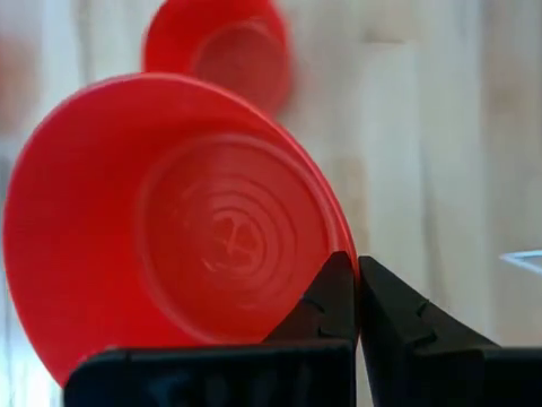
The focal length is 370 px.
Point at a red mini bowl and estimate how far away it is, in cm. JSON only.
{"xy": [217, 41], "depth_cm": 31.4}
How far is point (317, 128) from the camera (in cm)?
30.1
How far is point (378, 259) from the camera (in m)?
0.29
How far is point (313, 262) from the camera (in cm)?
14.0
